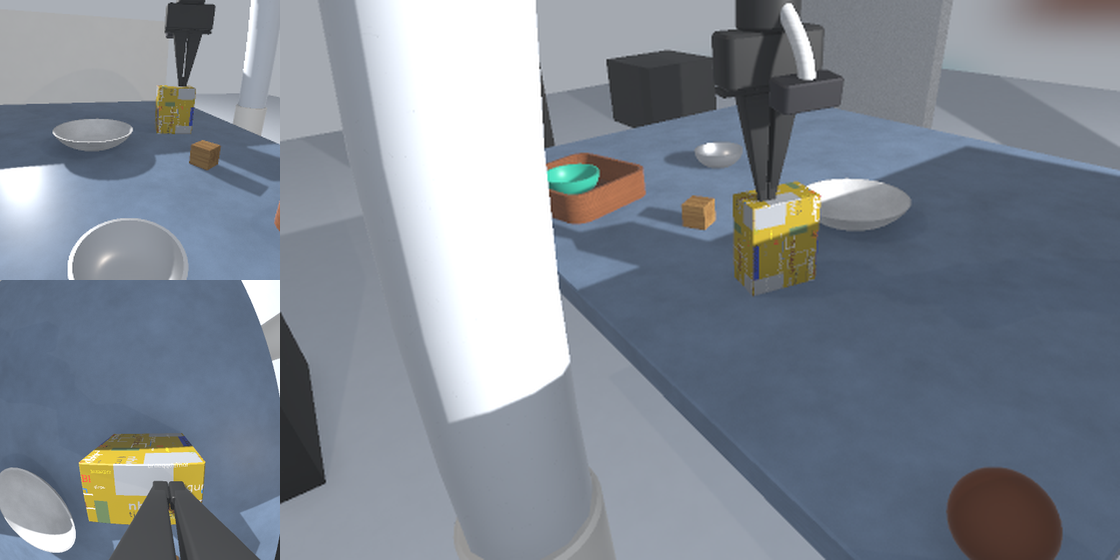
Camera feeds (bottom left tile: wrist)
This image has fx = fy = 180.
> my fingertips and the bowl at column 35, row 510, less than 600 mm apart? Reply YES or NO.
YES
